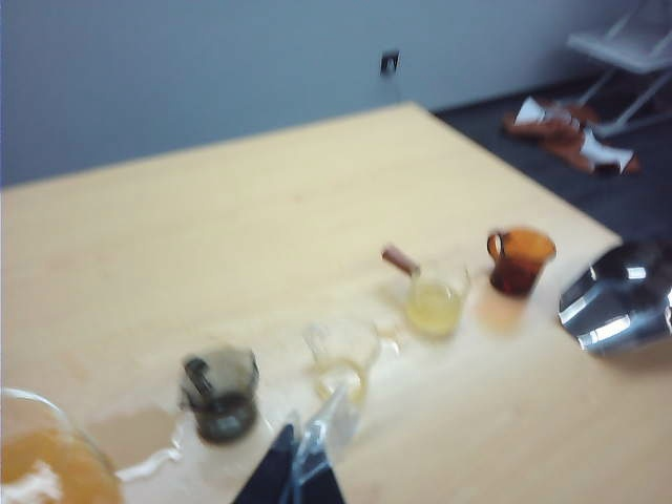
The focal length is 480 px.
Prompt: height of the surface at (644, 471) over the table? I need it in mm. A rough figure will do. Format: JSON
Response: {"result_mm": 0}

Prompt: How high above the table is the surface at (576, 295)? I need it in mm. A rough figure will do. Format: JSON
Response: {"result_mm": 26}

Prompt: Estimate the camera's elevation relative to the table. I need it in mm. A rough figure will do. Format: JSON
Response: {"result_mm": 380}

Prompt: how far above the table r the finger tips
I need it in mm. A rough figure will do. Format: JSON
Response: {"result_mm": 289}

